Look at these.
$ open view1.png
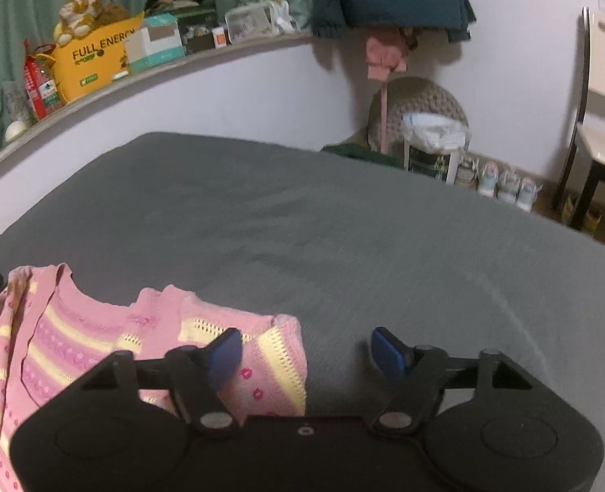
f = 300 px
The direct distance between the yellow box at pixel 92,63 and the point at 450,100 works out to 55.8 in.
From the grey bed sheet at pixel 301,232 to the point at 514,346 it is 6.7 in.
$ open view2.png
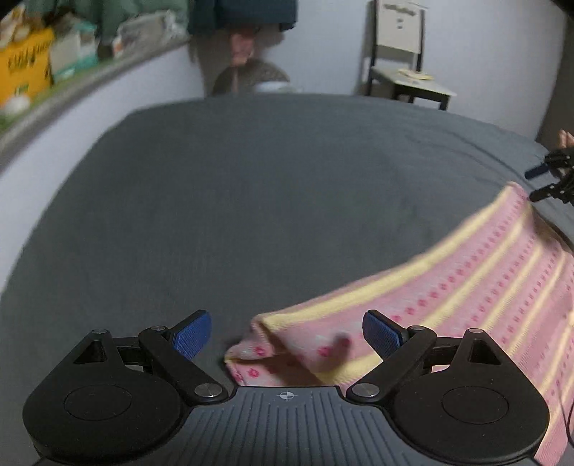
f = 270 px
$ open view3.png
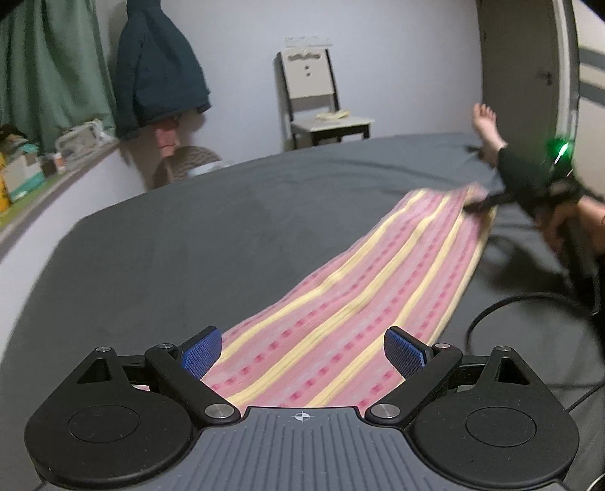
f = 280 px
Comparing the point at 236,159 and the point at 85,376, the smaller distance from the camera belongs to the point at 85,376.
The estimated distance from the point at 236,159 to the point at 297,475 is 79.0 in.
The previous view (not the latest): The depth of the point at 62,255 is 11.0 in.
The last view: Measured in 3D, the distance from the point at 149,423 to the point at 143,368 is 1.7 in.
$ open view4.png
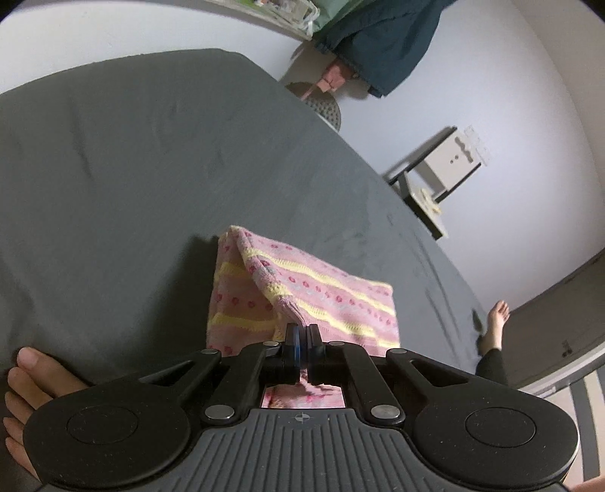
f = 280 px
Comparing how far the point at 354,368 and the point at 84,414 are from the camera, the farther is the point at 354,368.
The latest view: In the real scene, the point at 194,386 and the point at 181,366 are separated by 0.6 in, point to point.
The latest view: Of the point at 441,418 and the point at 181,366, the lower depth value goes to the point at 441,418.
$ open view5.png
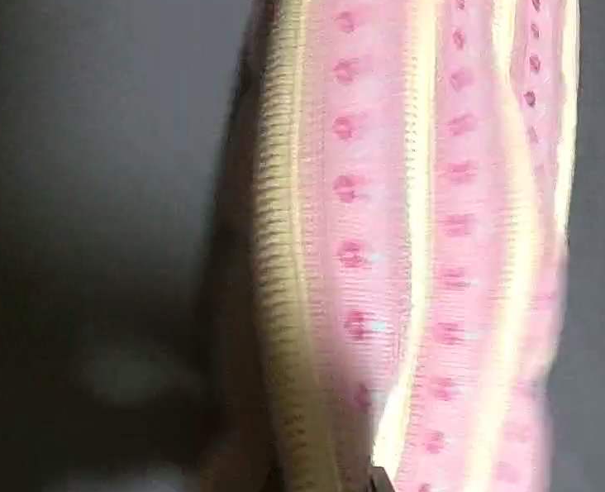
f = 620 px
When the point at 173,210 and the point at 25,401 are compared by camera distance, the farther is the point at 173,210.
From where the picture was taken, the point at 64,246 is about 4.8 in away.
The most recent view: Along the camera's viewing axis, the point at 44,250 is 4.6 in out.
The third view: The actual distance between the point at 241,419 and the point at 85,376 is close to 2.3 in.
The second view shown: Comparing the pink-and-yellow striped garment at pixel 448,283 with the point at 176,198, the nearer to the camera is the pink-and-yellow striped garment at pixel 448,283.
